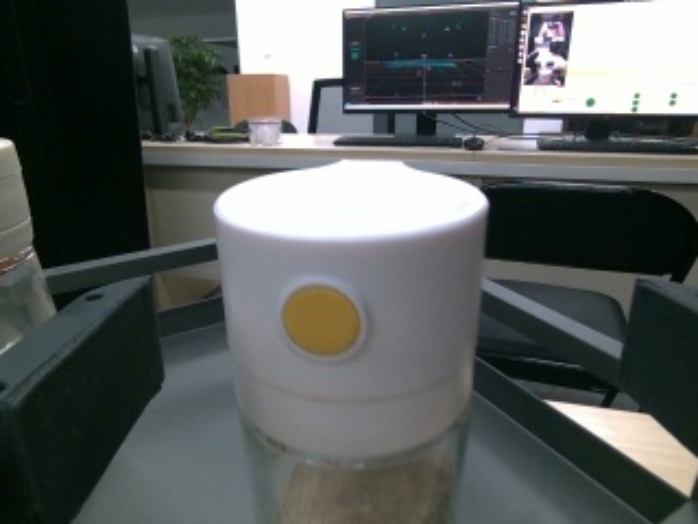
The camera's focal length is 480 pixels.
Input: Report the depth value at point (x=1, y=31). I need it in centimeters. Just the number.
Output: 126.0
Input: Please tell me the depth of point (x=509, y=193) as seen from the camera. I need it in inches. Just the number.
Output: 33.1
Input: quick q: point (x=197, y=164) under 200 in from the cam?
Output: Yes
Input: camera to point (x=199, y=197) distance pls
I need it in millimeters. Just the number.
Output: 1697
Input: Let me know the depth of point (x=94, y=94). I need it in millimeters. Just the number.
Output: 1331
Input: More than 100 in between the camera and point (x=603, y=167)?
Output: No
